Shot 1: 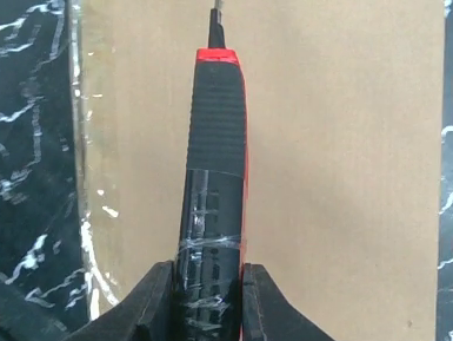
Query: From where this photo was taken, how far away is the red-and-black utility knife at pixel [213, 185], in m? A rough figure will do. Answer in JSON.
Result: {"answer_m": 0.14}
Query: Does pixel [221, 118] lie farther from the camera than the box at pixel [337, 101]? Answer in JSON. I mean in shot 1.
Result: {"answer": false}
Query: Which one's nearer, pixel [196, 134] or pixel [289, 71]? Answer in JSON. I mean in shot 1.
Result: {"answer": "pixel [196, 134]"}
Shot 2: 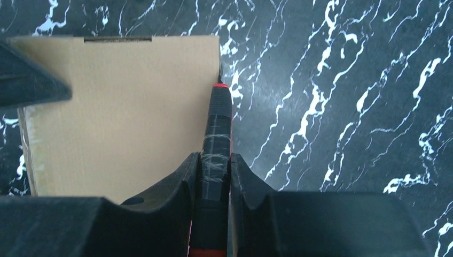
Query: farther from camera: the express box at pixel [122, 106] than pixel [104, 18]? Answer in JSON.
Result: {"answer": false}
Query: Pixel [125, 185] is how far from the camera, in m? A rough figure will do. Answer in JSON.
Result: {"answer_m": 0.22}
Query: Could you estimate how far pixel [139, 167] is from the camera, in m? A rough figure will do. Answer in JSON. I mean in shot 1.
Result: {"answer_m": 0.27}
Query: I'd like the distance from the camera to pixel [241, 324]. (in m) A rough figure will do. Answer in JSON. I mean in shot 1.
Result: {"answer_m": 0.12}
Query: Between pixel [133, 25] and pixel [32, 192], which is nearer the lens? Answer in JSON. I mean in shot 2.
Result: {"answer": "pixel [32, 192]"}
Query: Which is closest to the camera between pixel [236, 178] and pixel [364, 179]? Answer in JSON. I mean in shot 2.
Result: {"answer": "pixel [236, 178]"}
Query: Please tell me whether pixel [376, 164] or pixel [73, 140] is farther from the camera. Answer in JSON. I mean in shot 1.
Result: {"answer": "pixel [73, 140]"}
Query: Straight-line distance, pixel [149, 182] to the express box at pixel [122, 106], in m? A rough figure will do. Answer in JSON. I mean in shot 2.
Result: {"answer_m": 0.08}
